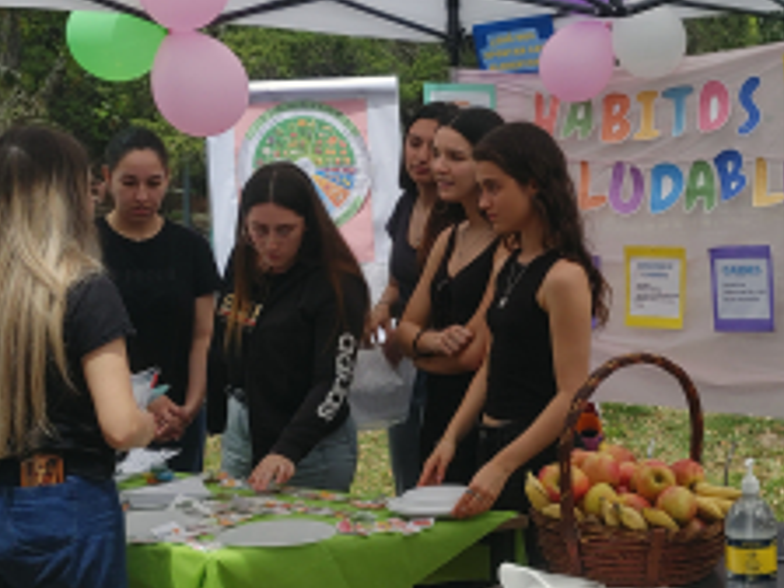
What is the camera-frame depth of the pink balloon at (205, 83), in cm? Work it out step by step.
Edge pixels: (199, 31), (199, 136)
Actual span across the line of sight ≈ 30.4 cm
Span in the image = 136 - 31 = 105 px
Focal length ≈ 1290 px
Distance from the camera = focal length · actual span / span in the image = 1290 · 30.4 / 105 = 373.5 cm
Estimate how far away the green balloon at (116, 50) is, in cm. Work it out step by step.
Edge pixels: (65, 33), (167, 33)
Actual span across the line of sight ≈ 34.6 cm
Span in the image = 167 - 65 = 102 px
Distance from the camera = focal length · actual span / span in the image = 1290 · 34.6 / 102 = 437.6 cm
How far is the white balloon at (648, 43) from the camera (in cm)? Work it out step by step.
Edge pixels: (612, 43), (686, 43)
Actual span across the line of sight ≈ 28.9 cm
Span in the image = 686 - 612 = 74 px
Distance from the camera = focal length · actual span / span in the image = 1290 · 28.9 / 74 = 503.8 cm
